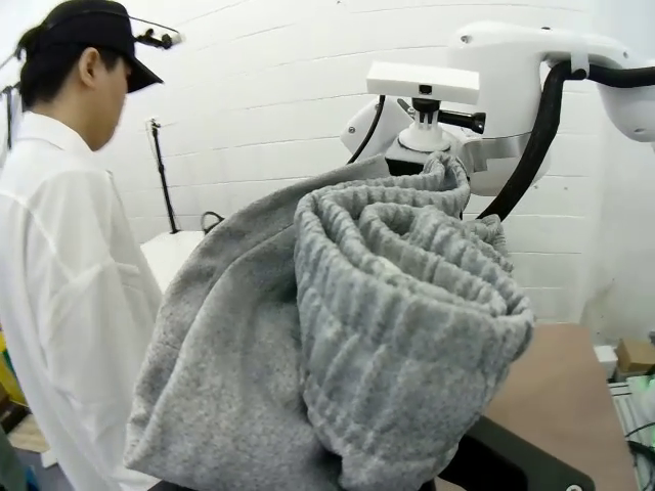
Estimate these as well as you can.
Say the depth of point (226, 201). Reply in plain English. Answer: The distance between the lens and point (226, 201) is 195.5 cm.
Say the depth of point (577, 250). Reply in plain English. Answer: The distance between the lens and point (577, 250) is 146.3 cm.
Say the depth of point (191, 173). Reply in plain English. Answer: The distance between the lens and point (191, 173) is 195.8 cm.
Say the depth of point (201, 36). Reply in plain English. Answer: The distance between the lens and point (201, 36) is 161.4 cm.
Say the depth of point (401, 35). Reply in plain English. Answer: The distance between the lens and point (401, 35) is 141.0 cm.
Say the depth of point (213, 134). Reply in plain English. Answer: The distance between the lens and point (213, 134) is 182.8 cm.
